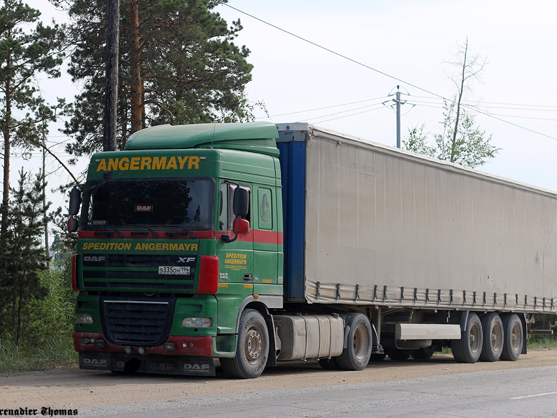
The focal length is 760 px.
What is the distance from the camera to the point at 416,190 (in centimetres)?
1630

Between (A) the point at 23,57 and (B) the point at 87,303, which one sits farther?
(A) the point at 23,57

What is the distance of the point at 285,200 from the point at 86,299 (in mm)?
3701

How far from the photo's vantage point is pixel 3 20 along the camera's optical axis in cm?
2556

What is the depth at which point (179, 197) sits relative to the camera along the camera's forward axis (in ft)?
38.1

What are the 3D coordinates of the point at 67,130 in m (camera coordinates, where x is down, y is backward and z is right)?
(-2.64, -25.65, -7.10)

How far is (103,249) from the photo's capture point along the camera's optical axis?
11.8 metres

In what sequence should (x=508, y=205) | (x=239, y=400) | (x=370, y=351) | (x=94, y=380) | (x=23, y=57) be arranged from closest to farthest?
(x=239, y=400), (x=94, y=380), (x=370, y=351), (x=508, y=205), (x=23, y=57)

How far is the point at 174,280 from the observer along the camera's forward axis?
37.3 ft

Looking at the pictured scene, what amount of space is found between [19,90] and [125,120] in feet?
25.6

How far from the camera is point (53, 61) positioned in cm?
2477

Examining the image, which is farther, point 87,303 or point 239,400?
point 87,303

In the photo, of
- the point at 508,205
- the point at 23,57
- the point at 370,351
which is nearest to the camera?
the point at 370,351

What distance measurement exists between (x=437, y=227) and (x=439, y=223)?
14cm

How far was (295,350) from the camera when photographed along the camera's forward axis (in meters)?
12.7

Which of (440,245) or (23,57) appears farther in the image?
(23,57)

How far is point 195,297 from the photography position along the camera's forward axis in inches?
449

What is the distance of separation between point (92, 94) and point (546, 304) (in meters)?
15.3

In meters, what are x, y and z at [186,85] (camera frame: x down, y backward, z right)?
(-4.01, -24.77, -2.99)

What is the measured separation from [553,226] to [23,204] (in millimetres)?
14609

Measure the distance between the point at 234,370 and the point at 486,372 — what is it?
19.7 feet

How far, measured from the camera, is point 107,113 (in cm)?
1566

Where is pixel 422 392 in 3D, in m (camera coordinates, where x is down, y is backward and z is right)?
(2.72, -11.22, 2.12)
